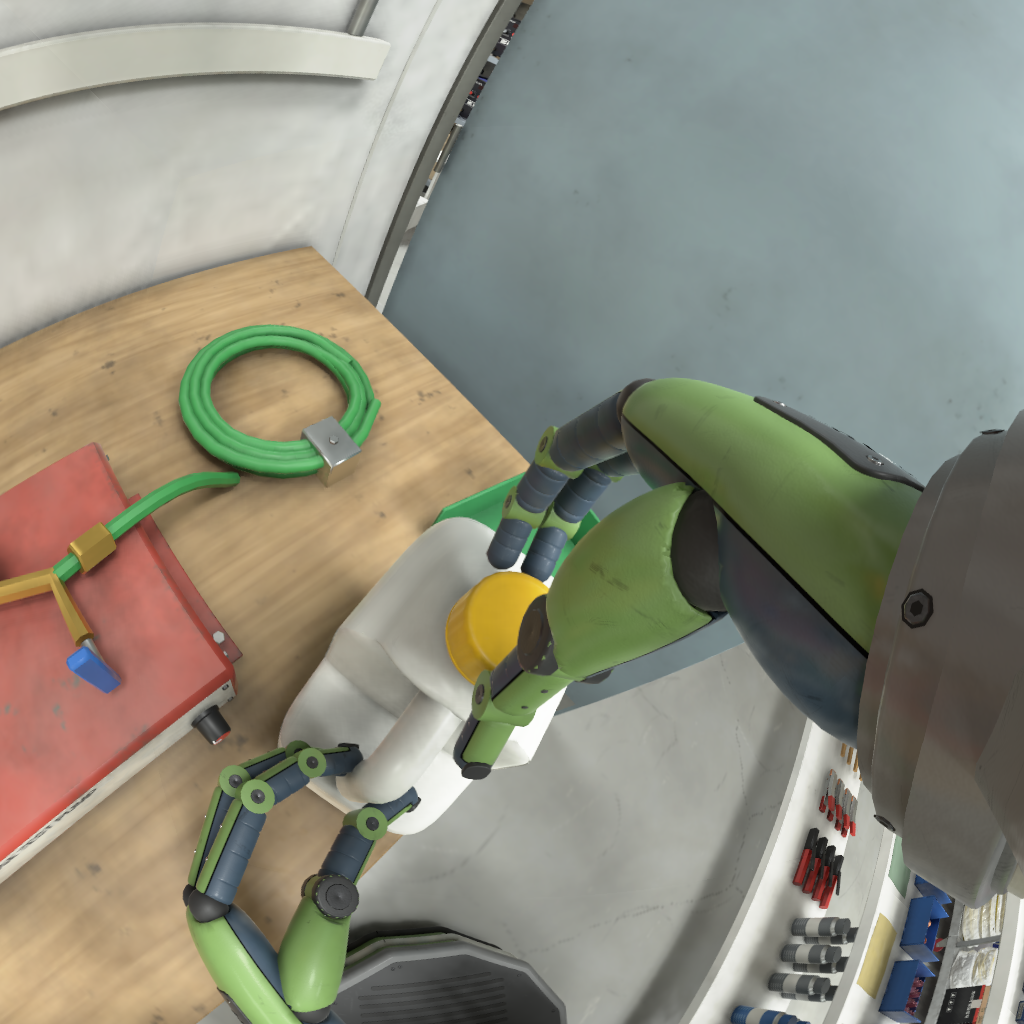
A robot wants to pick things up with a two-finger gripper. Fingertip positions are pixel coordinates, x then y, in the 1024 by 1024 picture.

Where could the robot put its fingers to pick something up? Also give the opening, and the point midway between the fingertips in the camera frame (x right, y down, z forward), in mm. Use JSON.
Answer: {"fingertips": [[336, 410], [384, 417]], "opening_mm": 58, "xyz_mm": [-175, -114, 544]}

